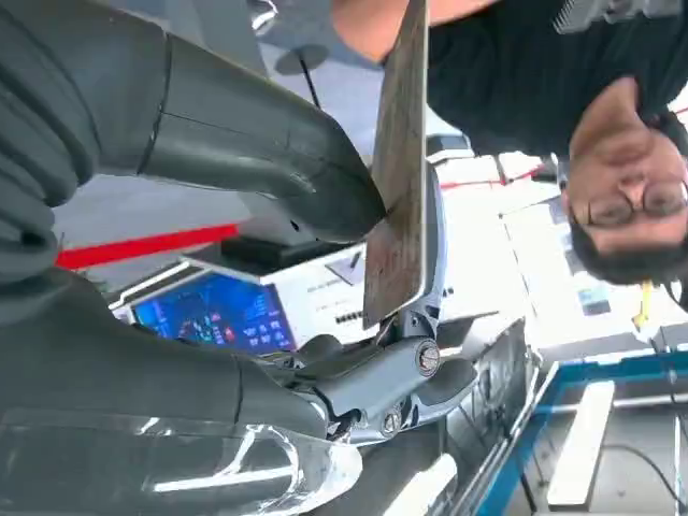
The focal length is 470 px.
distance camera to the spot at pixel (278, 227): 1.25 m.
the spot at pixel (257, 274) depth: 1.14 m.
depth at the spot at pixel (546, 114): 0.73 m.
